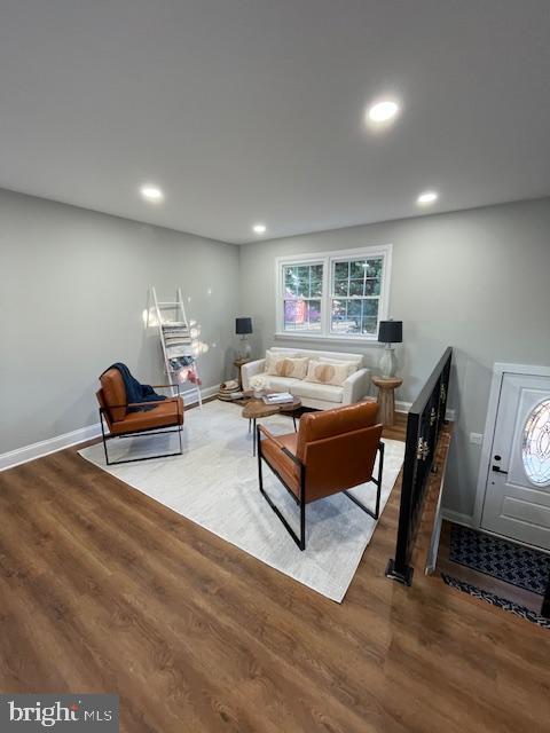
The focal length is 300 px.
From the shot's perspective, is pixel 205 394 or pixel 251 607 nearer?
pixel 251 607

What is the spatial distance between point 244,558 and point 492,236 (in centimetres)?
430

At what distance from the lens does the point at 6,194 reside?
288cm

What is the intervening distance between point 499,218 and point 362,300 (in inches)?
73.3

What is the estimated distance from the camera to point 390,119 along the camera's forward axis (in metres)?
1.85

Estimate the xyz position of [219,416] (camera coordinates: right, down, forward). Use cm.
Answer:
(-83, 75, 443)

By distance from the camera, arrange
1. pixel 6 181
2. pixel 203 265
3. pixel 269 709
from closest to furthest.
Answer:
1. pixel 269 709
2. pixel 6 181
3. pixel 203 265

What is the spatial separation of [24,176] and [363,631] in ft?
13.8

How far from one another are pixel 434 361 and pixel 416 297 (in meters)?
0.93

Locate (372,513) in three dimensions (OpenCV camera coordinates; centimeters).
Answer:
(76, 114, 229)

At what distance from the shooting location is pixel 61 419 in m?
3.46

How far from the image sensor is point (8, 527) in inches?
87.1

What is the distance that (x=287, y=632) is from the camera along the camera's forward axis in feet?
4.92

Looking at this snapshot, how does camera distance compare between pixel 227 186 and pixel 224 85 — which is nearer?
pixel 224 85

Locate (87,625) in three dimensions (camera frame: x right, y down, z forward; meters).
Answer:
(-0.98, 1.36, 1.54)

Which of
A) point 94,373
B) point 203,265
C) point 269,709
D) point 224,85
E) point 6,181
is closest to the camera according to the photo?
point 269,709

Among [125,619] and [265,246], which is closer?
[125,619]

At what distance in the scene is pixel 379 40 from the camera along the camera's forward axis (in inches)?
50.8

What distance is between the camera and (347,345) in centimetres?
480

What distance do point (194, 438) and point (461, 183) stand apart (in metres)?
3.96

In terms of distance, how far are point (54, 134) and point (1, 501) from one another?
114 inches

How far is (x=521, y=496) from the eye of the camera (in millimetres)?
3723

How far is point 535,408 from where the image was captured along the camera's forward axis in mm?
3551
